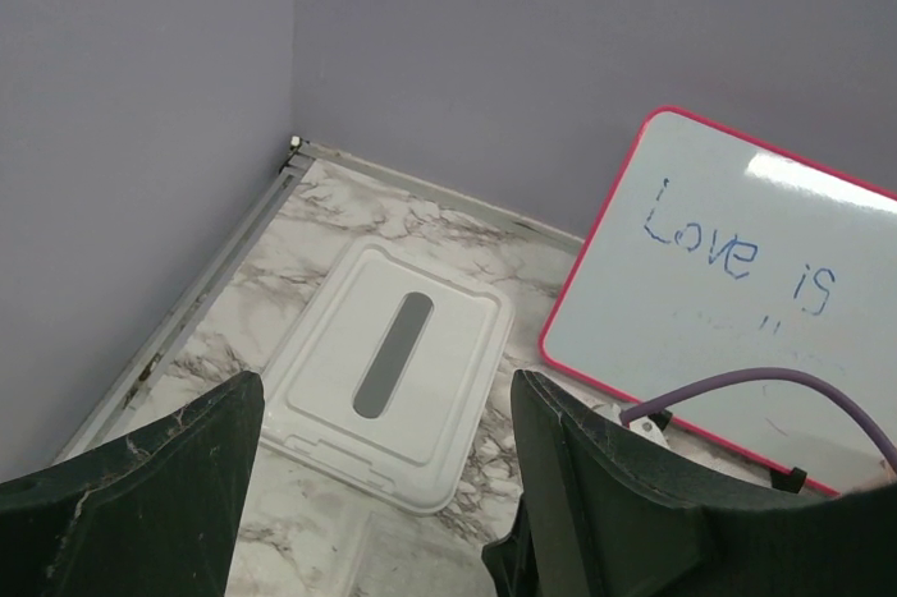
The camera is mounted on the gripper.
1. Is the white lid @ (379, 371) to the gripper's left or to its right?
Confirmed: left.
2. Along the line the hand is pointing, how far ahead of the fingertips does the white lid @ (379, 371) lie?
The white lid @ (379, 371): 240 mm.
